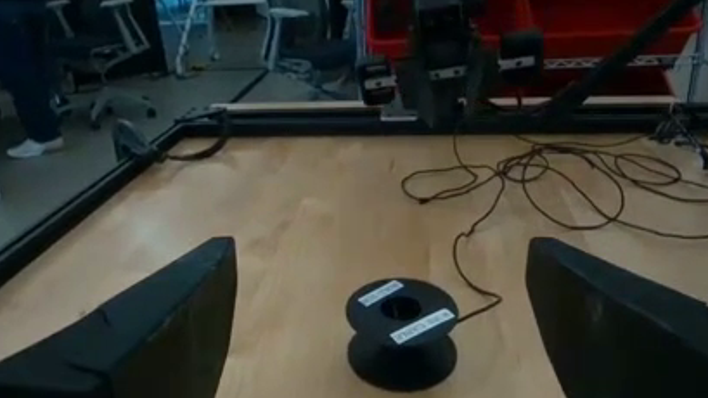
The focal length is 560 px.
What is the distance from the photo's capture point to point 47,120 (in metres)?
3.12

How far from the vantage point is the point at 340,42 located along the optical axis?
11.104 feet

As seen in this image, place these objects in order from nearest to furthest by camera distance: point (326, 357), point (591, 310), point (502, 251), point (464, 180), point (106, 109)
point (591, 310), point (326, 357), point (502, 251), point (464, 180), point (106, 109)

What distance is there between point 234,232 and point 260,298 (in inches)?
4.59

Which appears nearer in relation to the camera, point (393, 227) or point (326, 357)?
point (326, 357)

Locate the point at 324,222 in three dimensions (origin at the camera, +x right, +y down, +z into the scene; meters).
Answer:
(-0.028, 0.022, 0.534)

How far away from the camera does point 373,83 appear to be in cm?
58.6

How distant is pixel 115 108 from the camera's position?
3.69 m

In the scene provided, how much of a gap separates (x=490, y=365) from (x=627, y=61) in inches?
21.22

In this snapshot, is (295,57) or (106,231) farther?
(295,57)

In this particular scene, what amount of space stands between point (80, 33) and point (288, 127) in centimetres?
332.0

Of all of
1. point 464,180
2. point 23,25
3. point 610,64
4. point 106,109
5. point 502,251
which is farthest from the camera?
point 106,109

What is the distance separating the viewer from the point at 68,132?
11.921 ft

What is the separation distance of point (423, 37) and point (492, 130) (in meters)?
0.23

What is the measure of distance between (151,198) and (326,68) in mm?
2779

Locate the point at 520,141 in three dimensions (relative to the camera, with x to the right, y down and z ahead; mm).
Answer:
(209, -74, 709)

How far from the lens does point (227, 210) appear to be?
1.866 ft

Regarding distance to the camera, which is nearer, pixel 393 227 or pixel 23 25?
pixel 393 227

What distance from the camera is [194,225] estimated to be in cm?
53.9

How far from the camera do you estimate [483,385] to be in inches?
13.10

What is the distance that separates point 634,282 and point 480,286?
1.141 ft

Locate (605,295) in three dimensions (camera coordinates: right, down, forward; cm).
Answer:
(3.7, 1.4, 8.5)

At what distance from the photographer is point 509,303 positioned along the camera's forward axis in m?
0.40
